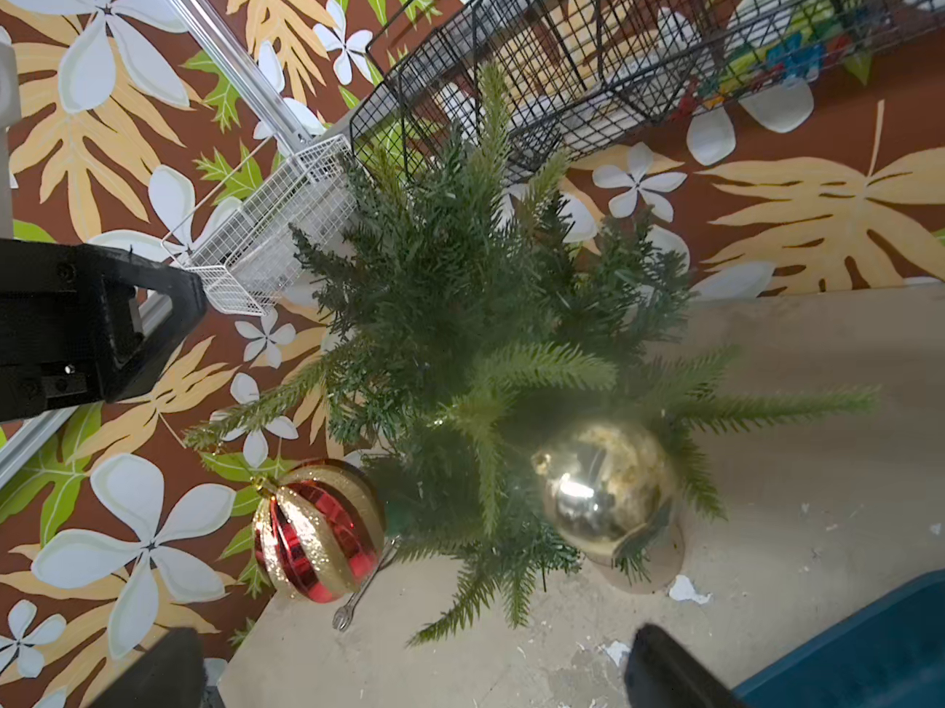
Input: Quick one: is the small gold bauble under 6 inches wide?
Output: yes
